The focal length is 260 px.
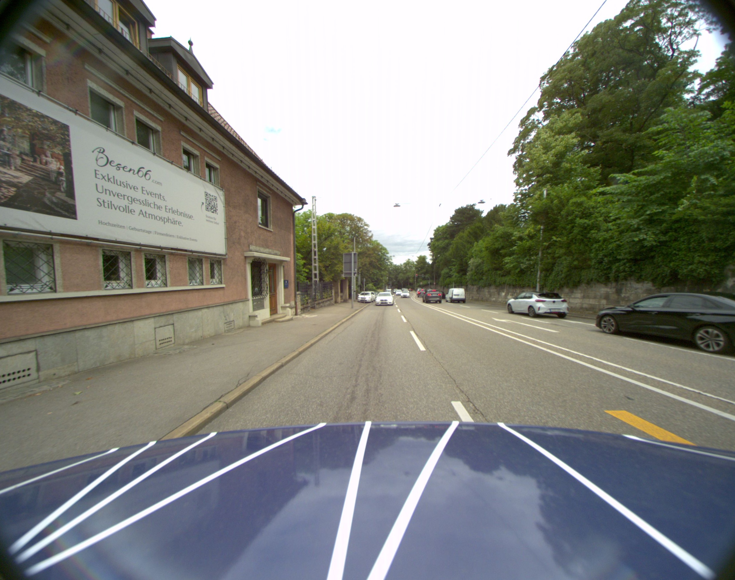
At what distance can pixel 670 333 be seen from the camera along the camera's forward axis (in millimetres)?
6702

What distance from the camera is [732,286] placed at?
346 inches

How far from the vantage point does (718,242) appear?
348 inches

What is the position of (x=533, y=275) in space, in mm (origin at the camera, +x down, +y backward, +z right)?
(-1423, -20640, 13176)

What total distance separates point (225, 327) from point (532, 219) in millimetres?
20420

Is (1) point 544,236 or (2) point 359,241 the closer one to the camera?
(1) point 544,236

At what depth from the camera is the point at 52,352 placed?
4075mm

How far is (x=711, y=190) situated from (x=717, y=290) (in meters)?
4.36

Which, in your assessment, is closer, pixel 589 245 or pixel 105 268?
pixel 105 268

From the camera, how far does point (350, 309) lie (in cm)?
2162

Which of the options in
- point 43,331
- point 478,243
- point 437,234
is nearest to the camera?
point 43,331

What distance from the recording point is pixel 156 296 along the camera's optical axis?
593 centimetres

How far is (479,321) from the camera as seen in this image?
12.8 metres

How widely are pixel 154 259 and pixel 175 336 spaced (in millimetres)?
1907

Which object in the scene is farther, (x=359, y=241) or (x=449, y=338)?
(x=359, y=241)

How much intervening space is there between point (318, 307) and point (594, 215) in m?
18.5

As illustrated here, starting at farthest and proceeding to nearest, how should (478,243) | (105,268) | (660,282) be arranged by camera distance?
(478,243), (660,282), (105,268)

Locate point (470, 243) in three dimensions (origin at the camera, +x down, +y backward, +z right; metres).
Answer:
(-7.22, -38.20, 14.99)

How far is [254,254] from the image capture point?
10.3 m

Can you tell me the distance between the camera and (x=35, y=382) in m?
3.88

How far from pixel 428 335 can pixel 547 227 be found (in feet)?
50.4

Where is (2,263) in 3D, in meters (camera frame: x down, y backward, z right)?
(-0.41, -3.65, -5.18)

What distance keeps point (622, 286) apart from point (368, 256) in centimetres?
3031
